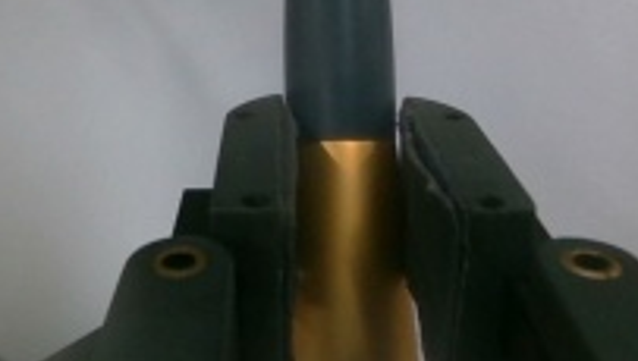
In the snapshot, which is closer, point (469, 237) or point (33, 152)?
point (469, 237)

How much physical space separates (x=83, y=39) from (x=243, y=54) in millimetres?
67

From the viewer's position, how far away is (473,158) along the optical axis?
80 mm

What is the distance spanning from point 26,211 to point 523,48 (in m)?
0.177

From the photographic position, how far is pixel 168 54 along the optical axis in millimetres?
252

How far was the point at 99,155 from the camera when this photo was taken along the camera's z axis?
9.09 inches

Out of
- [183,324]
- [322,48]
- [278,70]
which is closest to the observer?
[183,324]

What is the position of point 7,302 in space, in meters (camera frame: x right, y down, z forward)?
(-0.094, 0.037, 0.205)

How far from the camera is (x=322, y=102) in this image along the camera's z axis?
0.291 feet

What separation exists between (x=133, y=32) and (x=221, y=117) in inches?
2.31

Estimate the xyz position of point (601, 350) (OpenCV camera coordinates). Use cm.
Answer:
(2.2, 1.3, 5.7)

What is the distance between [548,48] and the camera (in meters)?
0.238

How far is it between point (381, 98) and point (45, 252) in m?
0.158

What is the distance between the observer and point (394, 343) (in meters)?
0.088

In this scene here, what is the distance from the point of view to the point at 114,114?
0.240 m

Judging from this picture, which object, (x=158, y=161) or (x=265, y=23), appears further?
(x=265, y=23)

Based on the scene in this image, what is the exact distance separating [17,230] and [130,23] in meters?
0.093

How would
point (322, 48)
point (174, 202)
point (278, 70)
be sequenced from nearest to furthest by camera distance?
point (322, 48) → point (174, 202) → point (278, 70)

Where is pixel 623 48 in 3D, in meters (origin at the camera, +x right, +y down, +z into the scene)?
(0.104, -0.045, 0.235)

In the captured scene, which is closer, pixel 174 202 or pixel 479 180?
pixel 479 180

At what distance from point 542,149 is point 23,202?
0.169 m

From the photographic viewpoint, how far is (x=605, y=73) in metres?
0.230

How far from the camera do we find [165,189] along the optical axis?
0.222 m
